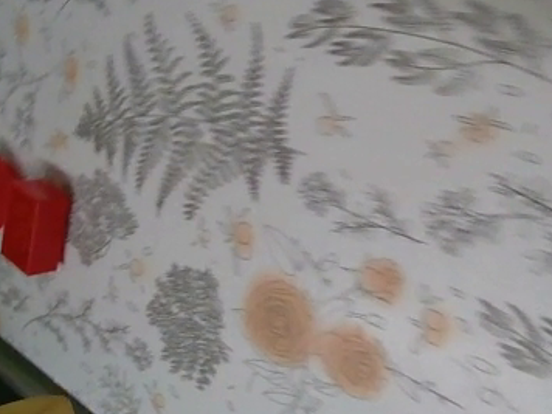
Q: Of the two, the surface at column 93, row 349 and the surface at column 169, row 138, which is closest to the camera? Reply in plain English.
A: Between the surface at column 93, row 349 and the surface at column 169, row 138, the one more in the foreground is the surface at column 169, row 138.
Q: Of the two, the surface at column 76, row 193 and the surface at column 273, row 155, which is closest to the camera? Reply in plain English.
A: Between the surface at column 76, row 193 and the surface at column 273, row 155, the one more in the foreground is the surface at column 273, row 155.
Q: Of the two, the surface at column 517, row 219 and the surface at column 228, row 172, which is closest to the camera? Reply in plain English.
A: Between the surface at column 517, row 219 and the surface at column 228, row 172, the one more in the foreground is the surface at column 517, row 219.
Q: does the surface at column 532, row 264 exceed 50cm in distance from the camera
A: Nope.
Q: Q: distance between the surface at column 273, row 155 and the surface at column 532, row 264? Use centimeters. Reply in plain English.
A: The estimated distance from the surface at column 532, row 264 to the surface at column 273, row 155 is 11.7cm.
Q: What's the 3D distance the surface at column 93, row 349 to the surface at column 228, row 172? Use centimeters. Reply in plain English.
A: A string stretched from the surface at column 93, row 349 to the surface at column 228, row 172 would measure 15.4cm.
